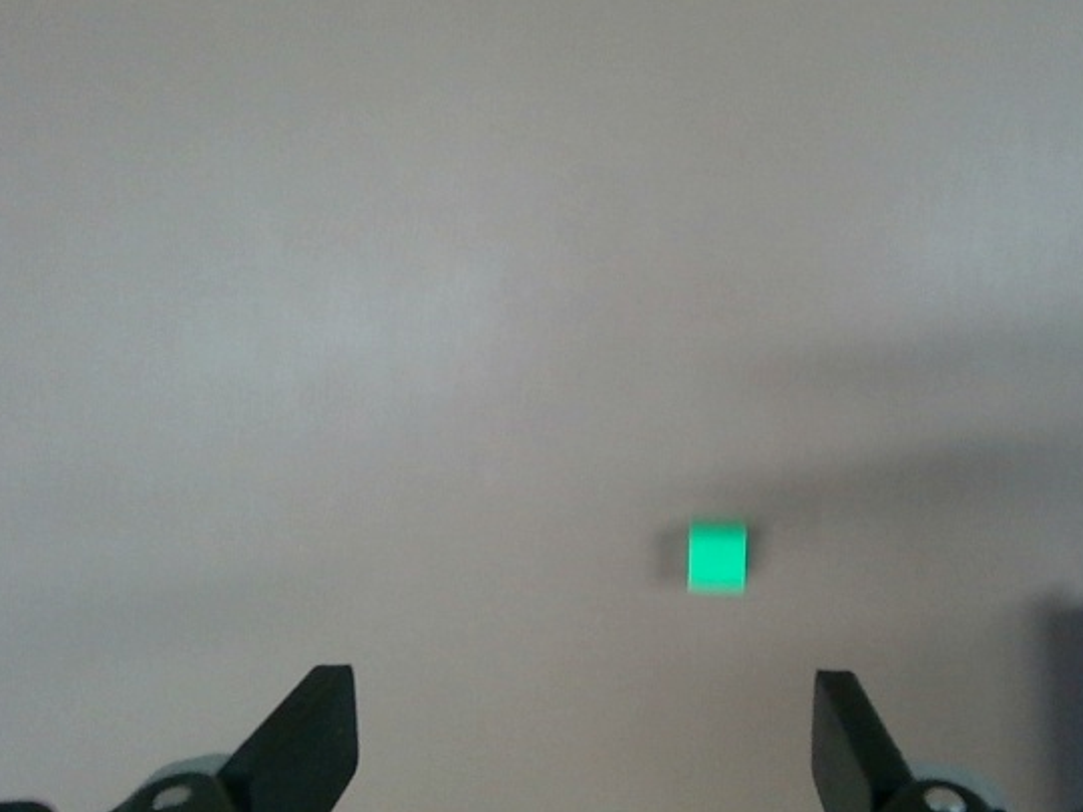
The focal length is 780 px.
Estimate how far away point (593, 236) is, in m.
0.489
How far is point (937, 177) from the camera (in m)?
0.484
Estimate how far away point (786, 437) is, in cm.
50.1
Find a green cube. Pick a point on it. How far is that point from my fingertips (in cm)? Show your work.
Where the fingertips would meet: at (586, 719), depth ≈ 16.4 cm
Green cube: at (716, 547), depth ≈ 48.7 cm
Forward = object depth − fingertip depth = 48.7 − 16.4 = 32.3 cm
Right of the fingertips ≈ 6.1 cm
Down from the fingertips ≈ 1.5 cm
Distance = √(forward² + right² + down²) = √(32.3² + 6.1² + 1.5²) = 32.9 cm
